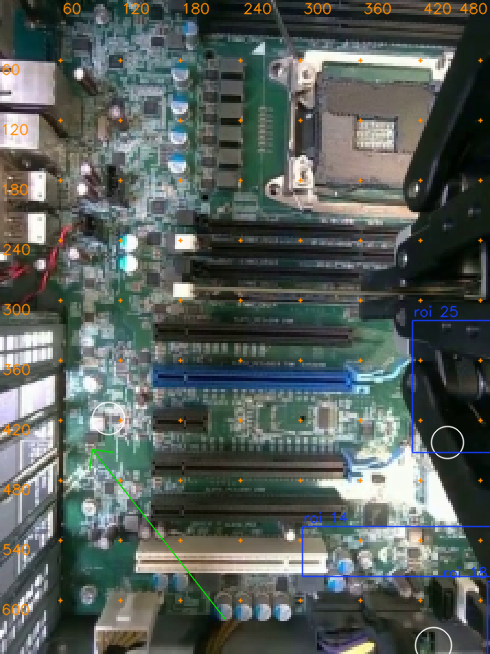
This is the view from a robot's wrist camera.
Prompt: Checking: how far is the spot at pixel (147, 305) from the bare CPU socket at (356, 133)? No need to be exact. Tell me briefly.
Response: 127 mm

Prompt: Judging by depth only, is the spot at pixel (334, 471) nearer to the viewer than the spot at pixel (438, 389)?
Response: No

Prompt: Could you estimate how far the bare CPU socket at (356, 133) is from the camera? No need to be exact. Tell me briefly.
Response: About 188 mm from the camera.

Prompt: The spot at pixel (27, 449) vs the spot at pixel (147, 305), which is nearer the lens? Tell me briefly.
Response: It looks like the spot at pixel (27, 449) is nearer.

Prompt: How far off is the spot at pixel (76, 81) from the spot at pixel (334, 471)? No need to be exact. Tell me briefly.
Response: 215 mm or so.

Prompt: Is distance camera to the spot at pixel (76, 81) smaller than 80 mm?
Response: No

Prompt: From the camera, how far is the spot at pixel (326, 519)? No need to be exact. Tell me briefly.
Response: Maybe 186 mm.

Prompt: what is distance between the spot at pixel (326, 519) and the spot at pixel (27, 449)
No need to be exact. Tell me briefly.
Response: About 134 mm.

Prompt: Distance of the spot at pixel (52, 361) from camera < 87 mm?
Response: No

